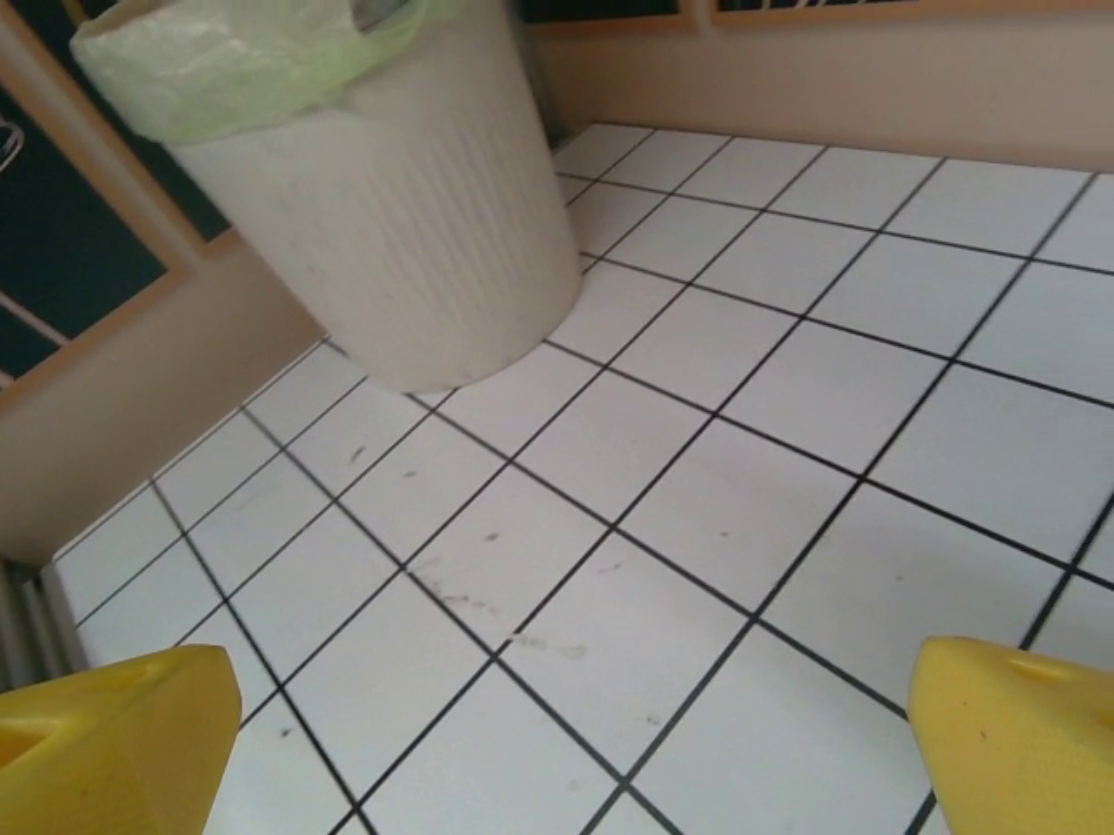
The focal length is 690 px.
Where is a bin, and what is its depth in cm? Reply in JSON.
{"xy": [401, 200], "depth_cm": 42.5}
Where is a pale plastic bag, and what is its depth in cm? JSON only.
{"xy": [195, 70], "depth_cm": 35.2}
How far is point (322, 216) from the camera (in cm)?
42.5
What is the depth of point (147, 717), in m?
0.075
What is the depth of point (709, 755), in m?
0.307
